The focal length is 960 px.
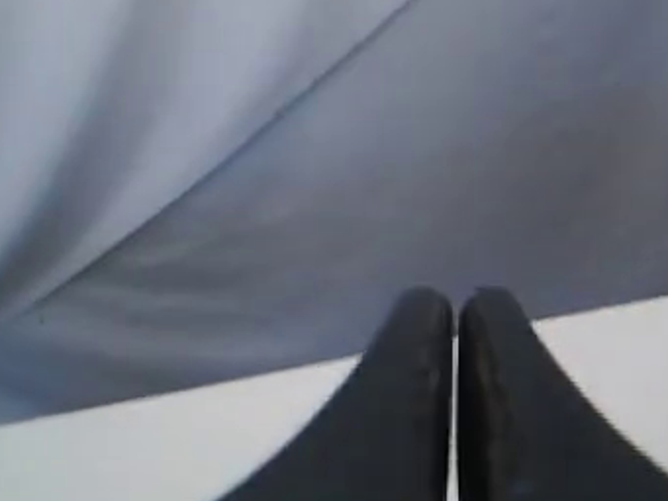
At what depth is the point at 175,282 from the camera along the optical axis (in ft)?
4.322

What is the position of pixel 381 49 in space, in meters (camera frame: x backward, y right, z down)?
(-1.101, 0.053, -0.232)

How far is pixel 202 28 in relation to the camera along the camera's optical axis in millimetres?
1107

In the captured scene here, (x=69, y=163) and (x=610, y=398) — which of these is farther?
(x=69, y=163)

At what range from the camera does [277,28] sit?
109.8 centimetres

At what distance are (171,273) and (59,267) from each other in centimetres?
14.4

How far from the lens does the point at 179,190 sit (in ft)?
4.068

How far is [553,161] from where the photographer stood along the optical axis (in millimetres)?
1155

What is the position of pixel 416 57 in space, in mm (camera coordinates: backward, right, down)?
(-1102, 94, -223)

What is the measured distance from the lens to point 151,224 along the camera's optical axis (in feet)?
4.171

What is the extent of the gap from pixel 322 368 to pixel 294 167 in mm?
529

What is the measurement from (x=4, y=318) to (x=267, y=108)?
0.489 metres

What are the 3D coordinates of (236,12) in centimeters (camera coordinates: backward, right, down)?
(-109.2, -11.2, -27.0)

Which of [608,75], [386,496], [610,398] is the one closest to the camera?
[386,496]

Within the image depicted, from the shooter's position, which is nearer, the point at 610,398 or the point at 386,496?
the point at 386,496

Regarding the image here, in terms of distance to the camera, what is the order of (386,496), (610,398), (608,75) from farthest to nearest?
(608,75), (610,398), (386,496)

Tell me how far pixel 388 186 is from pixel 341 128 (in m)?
0.098

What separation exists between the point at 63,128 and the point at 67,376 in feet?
1.299

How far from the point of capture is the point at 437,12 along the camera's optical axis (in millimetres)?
1070

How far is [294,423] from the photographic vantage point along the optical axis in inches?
26.53

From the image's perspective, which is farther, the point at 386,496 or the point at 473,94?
the point at 473,94

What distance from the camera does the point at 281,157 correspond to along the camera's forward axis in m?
1.195
